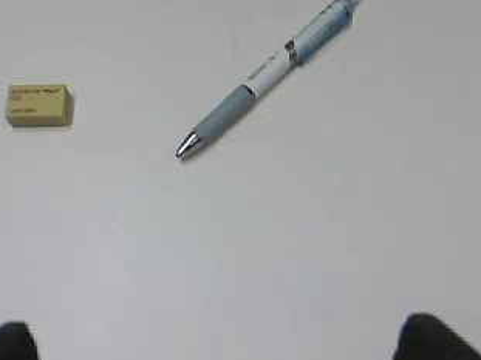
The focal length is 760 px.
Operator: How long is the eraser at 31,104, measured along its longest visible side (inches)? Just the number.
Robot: 1.3
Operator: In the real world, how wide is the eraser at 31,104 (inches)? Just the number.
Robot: 0.9
